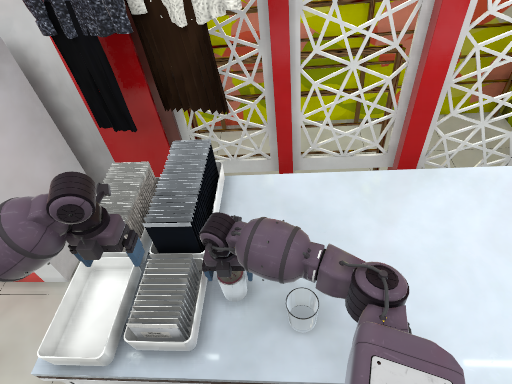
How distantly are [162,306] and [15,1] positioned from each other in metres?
1.65

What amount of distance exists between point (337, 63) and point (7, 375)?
8.859 ft

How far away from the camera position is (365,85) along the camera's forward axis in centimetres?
258.6

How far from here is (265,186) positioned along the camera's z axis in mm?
1219

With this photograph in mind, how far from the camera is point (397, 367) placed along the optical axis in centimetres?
45.4

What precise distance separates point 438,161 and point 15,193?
2548 mm

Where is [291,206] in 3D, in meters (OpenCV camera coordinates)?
(0.120, 0.049, 1.140)

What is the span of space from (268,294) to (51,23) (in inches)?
47.67

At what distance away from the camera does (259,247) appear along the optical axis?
0.66 m

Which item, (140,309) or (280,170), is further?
(280,170)

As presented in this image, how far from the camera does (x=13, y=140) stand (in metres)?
1.60

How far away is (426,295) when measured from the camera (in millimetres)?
880

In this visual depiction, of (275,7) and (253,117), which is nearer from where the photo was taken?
(275,7)

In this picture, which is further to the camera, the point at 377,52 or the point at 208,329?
the point at 377,52

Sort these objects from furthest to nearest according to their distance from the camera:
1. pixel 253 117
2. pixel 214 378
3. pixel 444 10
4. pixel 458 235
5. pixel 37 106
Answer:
1. pixel 253 117
2. pixel 37 106
3. pixel 444 10
4. pixel 458 235
5. pixel 214 378

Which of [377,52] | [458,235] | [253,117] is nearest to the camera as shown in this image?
[458,235]

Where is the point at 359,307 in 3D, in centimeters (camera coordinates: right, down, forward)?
(18.2, 20.3, 59.4)

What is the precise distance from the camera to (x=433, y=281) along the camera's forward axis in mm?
905

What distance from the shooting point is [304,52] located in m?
1.64

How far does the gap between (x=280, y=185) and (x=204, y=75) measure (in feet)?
1.72

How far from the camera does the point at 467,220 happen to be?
1.03 meters

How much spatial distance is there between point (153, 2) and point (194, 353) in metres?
1.12

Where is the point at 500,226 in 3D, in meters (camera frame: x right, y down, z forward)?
(0.728, 0.103, 1.004)
